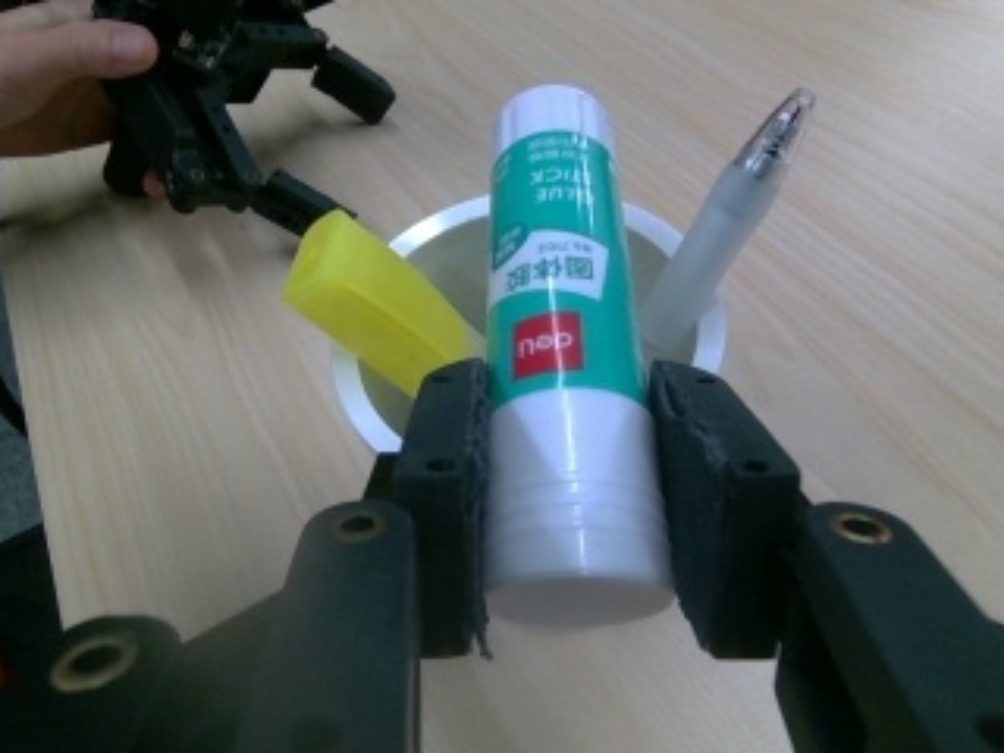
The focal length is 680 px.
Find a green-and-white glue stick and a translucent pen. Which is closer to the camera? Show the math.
Green-and-white glue stick: pixel (556, 283), depth ≈ 10.7 cm
Translucent pen: pixel (723, 221), depth ≈ 13.0 cm
Depths: 10.7 < 13.0
Answer: green-and-white glue stick
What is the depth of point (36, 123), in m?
0.304
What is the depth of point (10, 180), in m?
0.391
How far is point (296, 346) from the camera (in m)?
0.284
